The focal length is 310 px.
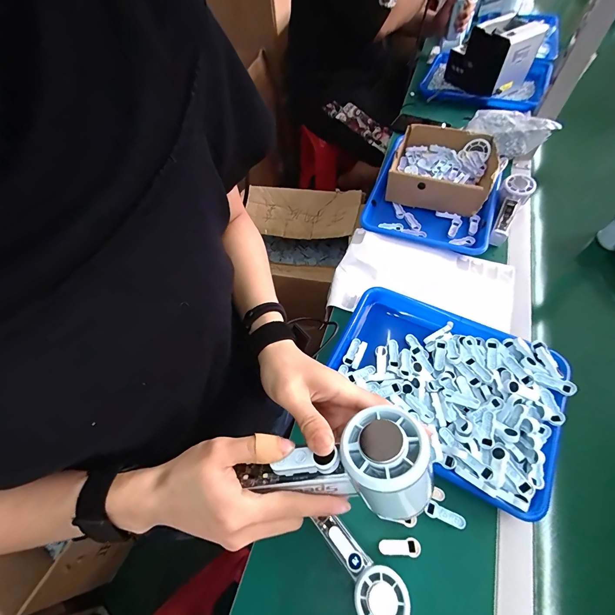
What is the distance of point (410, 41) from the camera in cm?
108.6

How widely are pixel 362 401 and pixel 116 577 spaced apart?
1332 millimetres

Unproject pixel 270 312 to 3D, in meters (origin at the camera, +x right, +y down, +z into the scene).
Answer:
(-0.035, 0.005, 0.297)

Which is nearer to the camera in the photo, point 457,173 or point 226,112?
point 226,112

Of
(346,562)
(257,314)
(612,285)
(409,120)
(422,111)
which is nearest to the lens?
(257,314)

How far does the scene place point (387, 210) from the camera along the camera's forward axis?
699mm

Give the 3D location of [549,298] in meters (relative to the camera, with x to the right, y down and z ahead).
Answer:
(0.630, -0.024, 0.805)

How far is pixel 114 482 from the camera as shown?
0.754 ft

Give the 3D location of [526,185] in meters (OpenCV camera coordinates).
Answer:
(0.444, -0.249, 0.628)

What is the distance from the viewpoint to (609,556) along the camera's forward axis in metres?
0.646

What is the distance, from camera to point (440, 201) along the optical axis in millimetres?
637

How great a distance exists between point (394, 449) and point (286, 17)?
5.971 ft

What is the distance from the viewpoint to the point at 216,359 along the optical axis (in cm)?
26.2

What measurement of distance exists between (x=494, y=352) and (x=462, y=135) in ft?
1.742

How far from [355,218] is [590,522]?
946 millimetres

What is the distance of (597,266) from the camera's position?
65.5 centimetres

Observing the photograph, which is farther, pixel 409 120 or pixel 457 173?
pixel 409 120

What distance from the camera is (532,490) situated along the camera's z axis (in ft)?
1.285

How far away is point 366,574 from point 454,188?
628mm

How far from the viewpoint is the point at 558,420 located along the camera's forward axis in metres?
0.432

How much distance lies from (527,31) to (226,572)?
5.425 feet

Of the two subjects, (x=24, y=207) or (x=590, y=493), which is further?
(x=590, y=493)

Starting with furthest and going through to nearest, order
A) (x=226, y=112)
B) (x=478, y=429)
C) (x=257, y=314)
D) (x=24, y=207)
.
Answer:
(x=478, y=429)
(x=257, y=314)
(x=226, y=112)
(x=24, y=207)
